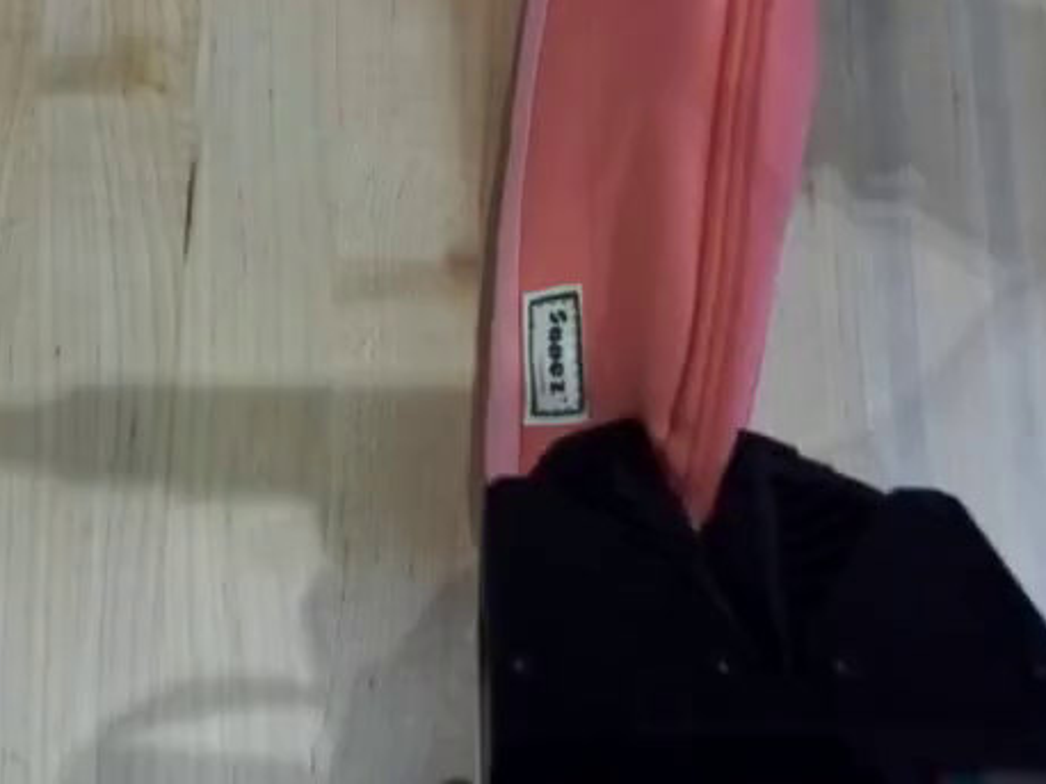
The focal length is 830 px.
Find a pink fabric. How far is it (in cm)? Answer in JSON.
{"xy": [663, 101], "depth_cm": 19.3}
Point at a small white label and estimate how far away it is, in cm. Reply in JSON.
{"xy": [556, 405], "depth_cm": 20.2}
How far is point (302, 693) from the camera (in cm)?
24.1
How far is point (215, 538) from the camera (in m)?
0.242
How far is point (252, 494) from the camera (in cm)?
24.6
